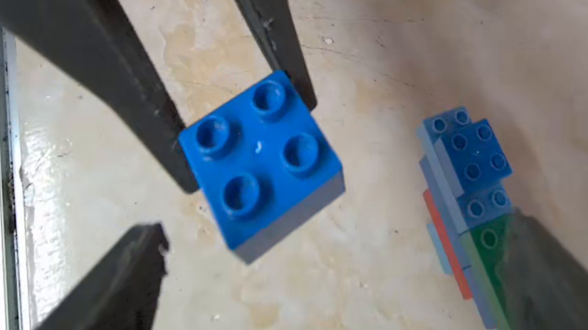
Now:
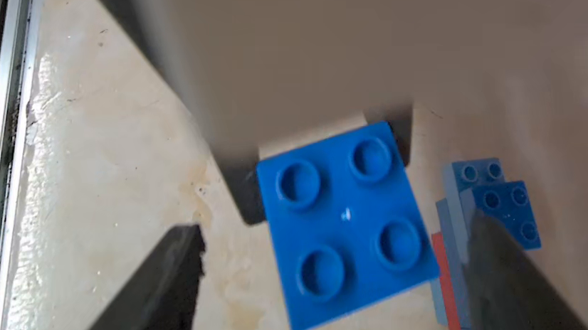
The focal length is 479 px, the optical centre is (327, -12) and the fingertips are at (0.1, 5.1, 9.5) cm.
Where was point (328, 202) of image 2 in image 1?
[242, 143]
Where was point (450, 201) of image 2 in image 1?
[429, 157]
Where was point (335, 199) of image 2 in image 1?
[247, 139]
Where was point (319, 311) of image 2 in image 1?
[245, 225]
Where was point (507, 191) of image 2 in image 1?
[472, 131]
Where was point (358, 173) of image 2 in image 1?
[260, 111]
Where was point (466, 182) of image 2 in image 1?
[437, 133]
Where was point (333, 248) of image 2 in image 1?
[248, 173]
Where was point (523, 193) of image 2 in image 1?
[487, 129]
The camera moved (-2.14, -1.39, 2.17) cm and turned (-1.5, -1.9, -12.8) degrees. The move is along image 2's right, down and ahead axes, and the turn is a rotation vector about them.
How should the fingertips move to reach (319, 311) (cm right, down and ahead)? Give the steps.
Same point in image 1: (245, 225)
Lens distortion: small
Corrected for the turn = (245, 225) rotated by (1.5, 1.9, 12.8) degrees = (214, 186)
Shift in y = 186 - 311 = -125 px
Pixels from centre = 186 - (-12) = 198 px
Depth = (focal length * move down - pixels from centre * move ahead) / shift = (479 * (-1.39) - 198 * 2.17) / (-125) = (-665.81 - 429.66) / (-125) = -1095.47 / (-125) = 8.8 cm
Right of the camera ≈ -0.2 cm
Down from the camera ≈ 5.6 cm
Offset = (right, down, depth) - fingertips = (-0.2, 5.6, 8.8) - (0.1, 5.1, 9.5) = (-0.3, 0.5, -0.7) cm
Between the fingers? yes
